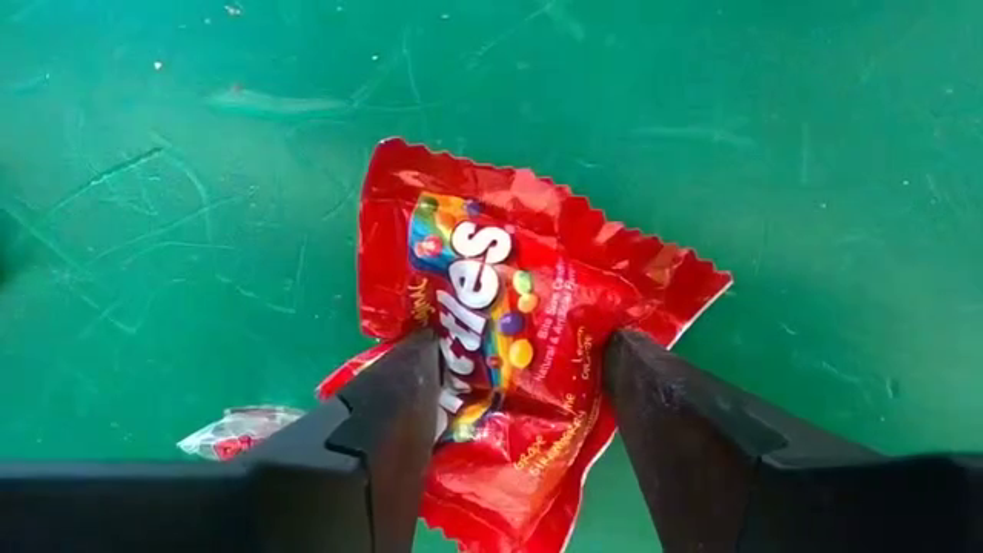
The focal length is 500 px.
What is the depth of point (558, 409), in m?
0.091
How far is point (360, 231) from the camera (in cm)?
9.2
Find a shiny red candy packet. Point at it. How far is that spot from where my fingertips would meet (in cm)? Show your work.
Where the fingertips would meet: pixel (538, 358), depth ≈ 10.9 cm
Shiny red candy packet: pixel (499, 266), depth ≈ 8.9 cm
Ahead = object depth − fingertip depth = 8.9 − 10.9 = -2.0 cm
Right of the fingertips ≈ -0.9 cm
Down from the fingertips ≈ -2.0 cm
Total distance = √(ahead² + right² + down²) = √((-2.0)² + (-0.9)² + (-2.0)²) = 3.0 cm
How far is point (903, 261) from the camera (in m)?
0.086
